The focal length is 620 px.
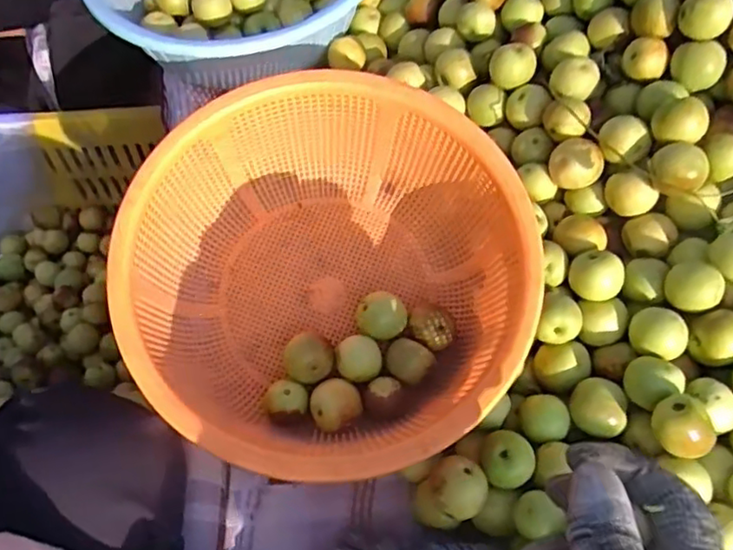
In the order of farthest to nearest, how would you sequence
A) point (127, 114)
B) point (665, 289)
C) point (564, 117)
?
point (127, 114) > point (564, 117) > point (665, 289)

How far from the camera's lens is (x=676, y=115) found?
424mm

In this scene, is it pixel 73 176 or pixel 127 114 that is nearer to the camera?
pixel 127 114

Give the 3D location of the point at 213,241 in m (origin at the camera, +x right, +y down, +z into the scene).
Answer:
(-0.120, -0.026, 0.481)

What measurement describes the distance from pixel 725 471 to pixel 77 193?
0.787 meters

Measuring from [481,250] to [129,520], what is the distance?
28.8 cm

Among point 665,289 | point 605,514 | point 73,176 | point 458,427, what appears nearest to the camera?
point 605,514

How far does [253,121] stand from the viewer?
1.451ft

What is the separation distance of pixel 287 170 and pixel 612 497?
0.345 metres

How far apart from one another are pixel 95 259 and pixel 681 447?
718mm

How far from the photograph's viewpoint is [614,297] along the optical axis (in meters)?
0.422

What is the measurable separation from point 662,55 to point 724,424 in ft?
0.839

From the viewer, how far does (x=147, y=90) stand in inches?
29.36

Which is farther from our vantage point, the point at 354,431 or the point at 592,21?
the point at 592,21

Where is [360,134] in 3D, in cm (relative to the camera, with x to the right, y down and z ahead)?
(-0.5, -10.5, 46.8)

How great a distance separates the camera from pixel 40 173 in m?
0.780

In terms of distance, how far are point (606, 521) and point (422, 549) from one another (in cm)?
17.4

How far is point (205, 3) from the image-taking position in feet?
1.835

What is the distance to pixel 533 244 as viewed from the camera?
15.49 inches

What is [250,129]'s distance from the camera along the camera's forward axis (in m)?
0.447

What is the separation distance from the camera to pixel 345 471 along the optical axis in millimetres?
347

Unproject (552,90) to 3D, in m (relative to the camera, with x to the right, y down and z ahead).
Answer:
(0.138, -0.138, 0.476)

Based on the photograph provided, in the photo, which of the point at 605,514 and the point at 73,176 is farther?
the point at 73,176
